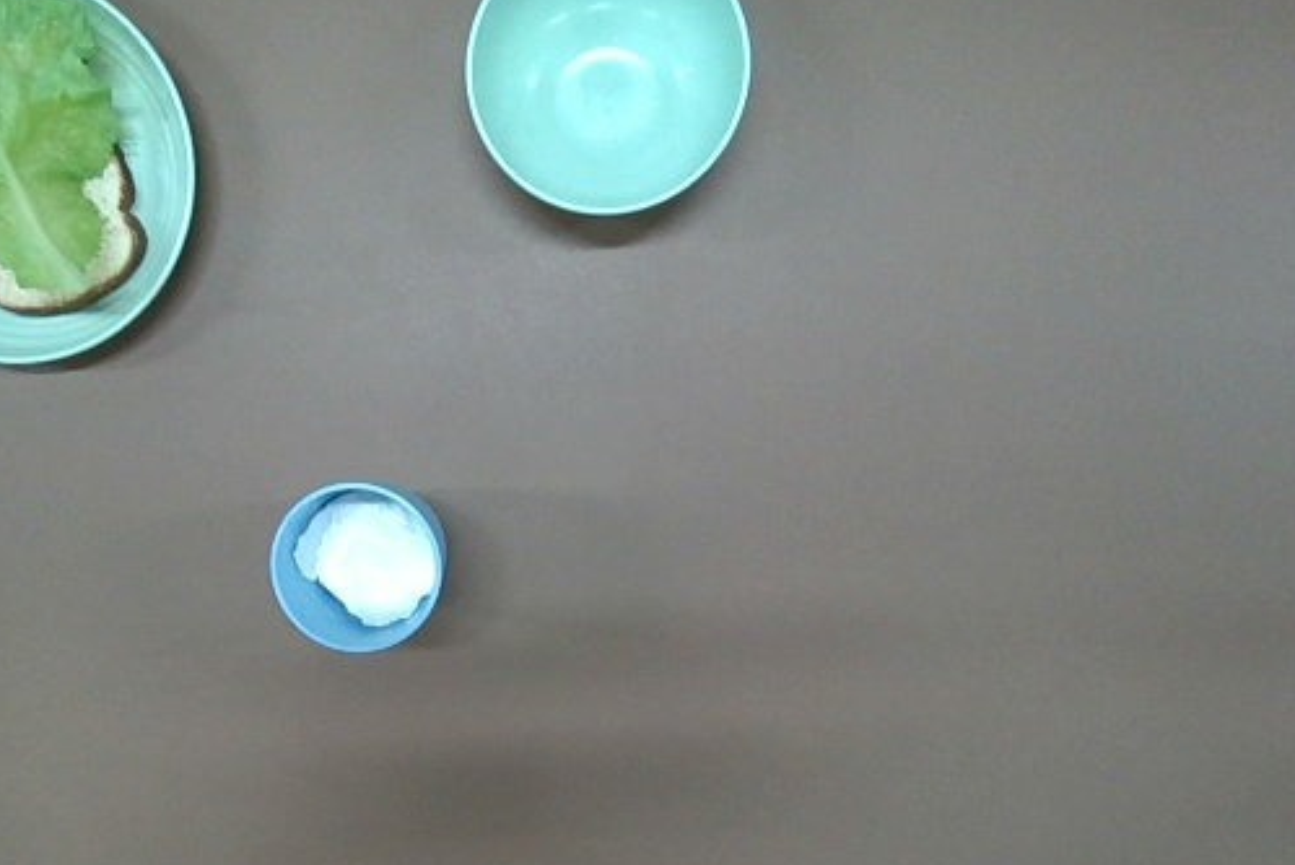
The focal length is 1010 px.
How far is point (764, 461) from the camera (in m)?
0.550
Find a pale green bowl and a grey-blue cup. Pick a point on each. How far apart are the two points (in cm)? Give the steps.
Pale green bowl: at (608, 40), depth ≈ 51.1 cm
Grey-blue cup: at (310, 603), depth ≈ 51.2 cm
Difference across the image ≈ 32.6 cm
Depth difference = 51.2 - 51.1 = 0.1 cm
Total distance = √(difference across the image² + depth difference²) = √(32.6² + 0.1²) = 32.6 cm
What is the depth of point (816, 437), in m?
0.547
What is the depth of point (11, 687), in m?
0.581
